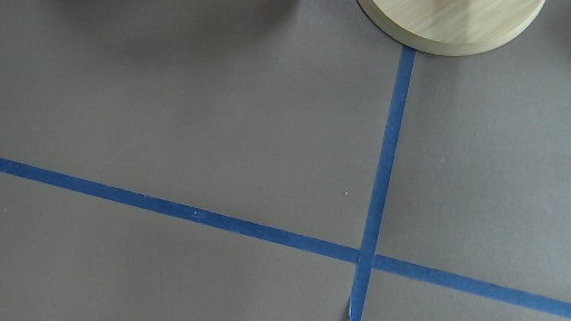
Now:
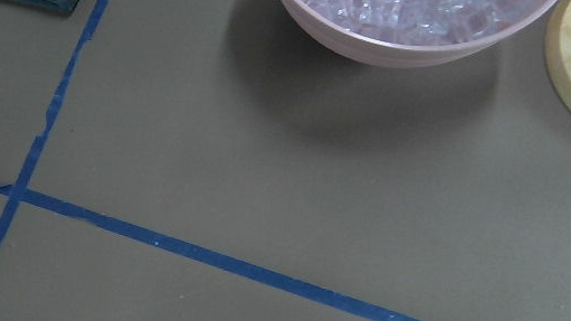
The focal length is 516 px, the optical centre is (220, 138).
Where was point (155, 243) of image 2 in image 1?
out of view
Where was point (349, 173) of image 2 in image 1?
[160, 86]
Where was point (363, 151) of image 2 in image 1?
[174, 64]
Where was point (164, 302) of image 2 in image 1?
out of view
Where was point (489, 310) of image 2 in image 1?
[283, 201]
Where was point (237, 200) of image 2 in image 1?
[56, 118]
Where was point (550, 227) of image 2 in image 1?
[341, 123]
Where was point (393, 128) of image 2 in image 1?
[203, 40]
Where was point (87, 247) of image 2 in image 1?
out of view
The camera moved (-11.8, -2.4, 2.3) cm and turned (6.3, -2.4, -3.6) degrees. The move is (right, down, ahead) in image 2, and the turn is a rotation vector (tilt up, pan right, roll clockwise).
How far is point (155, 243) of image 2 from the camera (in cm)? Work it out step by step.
In image 1: out of view, so can't triangulate
Estimated depth ≈ 36.1 cm
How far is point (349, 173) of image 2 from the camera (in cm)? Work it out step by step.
In image 1: (160, 86)
Lens distortion: small
Corrected for the turn = (160, 86) rotated by (-6.3, 2.4, 3.6) degrees = (184, 140)
Disparity in x = 184 - 349 = -165 px
Pixels from centre = 184 - 220 = -36 px
Depth = (focal length * move right - pixels from centre * move ahead) / disparity = (516 * (-11.8) - (-36) * 2.3) / (-165) = (-6088.8 - (-82.8)) / (-165) = -6006 / (-165) = 36.4 cm
